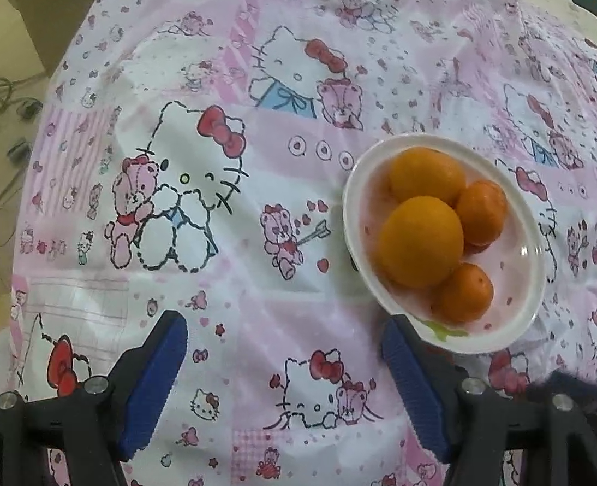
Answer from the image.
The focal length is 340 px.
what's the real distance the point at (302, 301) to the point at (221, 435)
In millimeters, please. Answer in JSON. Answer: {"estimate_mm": 99}
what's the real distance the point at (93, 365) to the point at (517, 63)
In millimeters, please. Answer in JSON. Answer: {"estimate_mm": 616}
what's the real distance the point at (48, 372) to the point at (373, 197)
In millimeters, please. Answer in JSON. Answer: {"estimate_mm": 274}
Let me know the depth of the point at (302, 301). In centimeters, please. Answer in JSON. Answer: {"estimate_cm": 21.6}
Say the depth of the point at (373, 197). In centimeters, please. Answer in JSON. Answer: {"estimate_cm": 26.0}
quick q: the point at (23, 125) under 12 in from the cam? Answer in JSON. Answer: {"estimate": false}
